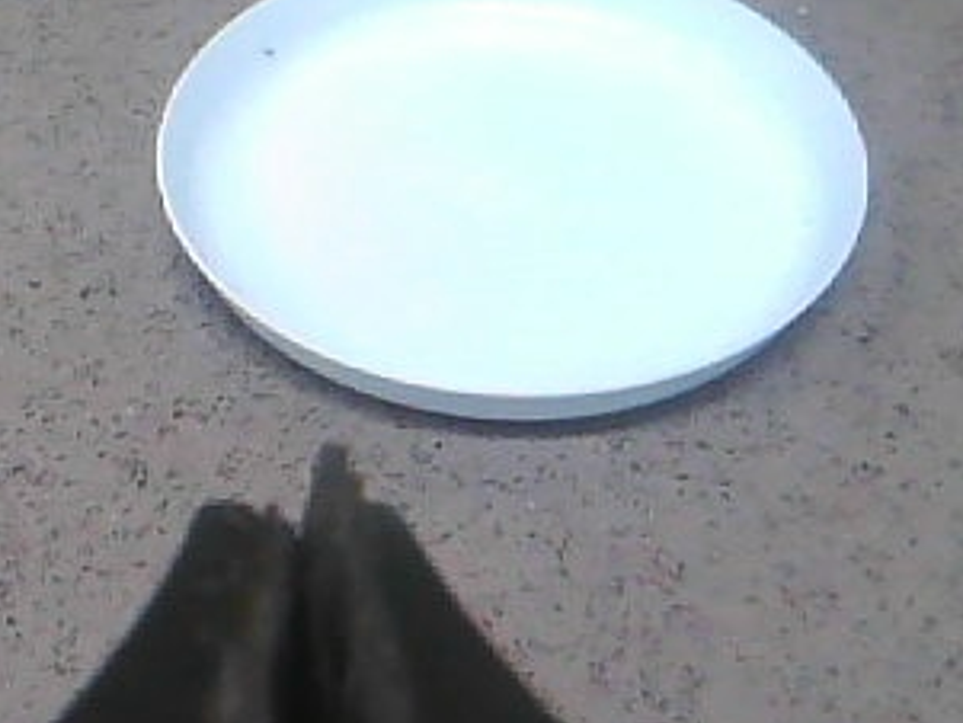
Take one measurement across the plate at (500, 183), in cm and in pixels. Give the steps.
Physical span ≈ 18.0 cm
Opposite edges: (158, 180), (865, 180)
Span in pixels = 865 − 158 = 707 px
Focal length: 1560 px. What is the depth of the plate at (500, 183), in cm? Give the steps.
Depth = focal length × physical span ÷ span in pixels = 1560 × 18.0 ÷ 707 = 39.7 cm
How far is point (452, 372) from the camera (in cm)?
37.5
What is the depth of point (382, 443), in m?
0.365
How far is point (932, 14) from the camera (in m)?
0.479
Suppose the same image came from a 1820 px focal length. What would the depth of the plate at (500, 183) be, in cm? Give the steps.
Depth = focal length × physical span ÷ span in pixels = 1820 × 18.0 ÷ 707 = 46.3 cm
